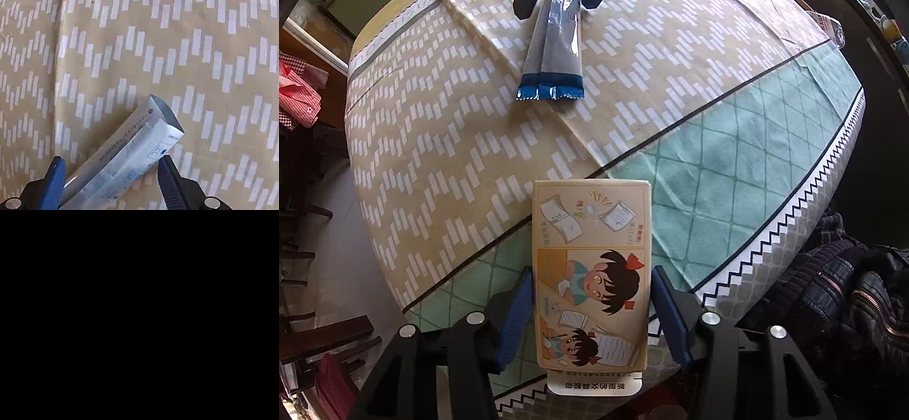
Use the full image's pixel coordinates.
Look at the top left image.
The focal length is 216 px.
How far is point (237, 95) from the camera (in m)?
0.118
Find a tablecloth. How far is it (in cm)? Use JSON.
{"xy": [215, 36], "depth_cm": 12.1}
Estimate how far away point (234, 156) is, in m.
0.119
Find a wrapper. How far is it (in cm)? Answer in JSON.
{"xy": [131, 148], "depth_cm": 12.0}
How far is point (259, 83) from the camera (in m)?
0.111
